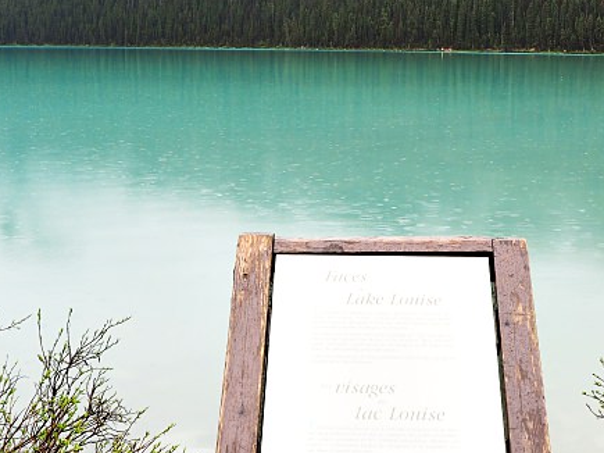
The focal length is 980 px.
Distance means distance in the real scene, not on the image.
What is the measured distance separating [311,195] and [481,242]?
14605 millimetres

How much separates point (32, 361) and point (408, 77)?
5329 cm

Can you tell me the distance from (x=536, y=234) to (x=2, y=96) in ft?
113

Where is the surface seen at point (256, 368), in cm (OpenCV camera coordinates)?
(-12, 38, 262)

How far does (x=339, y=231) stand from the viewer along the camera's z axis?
46.6 ft

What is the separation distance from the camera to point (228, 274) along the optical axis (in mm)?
11530

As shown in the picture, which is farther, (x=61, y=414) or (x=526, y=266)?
(x=61, y=414)

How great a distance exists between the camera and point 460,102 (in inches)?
1517

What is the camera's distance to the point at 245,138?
2616 centimetres

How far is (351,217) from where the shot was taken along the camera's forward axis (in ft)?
49.7

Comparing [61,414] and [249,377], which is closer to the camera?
[249,377]

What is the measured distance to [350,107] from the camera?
36.2m

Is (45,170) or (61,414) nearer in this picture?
(61,414)

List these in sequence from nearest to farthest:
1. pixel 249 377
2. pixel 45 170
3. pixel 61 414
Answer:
1. pixel 249 377
2. pixel 61 414
3. pixel 45 170

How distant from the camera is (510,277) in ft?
8.88

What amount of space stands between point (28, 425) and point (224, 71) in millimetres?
64849

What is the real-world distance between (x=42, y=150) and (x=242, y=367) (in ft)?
75.0

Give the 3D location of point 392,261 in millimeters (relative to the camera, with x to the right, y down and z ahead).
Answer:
(258, 100, 2782)

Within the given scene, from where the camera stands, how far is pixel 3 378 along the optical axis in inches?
180

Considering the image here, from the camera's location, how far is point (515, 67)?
72.5m

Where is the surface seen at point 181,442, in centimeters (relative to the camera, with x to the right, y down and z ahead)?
(-75, 135, 624)

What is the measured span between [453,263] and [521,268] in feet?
0.63

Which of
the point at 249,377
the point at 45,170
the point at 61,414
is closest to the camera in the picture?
the point at 249,377
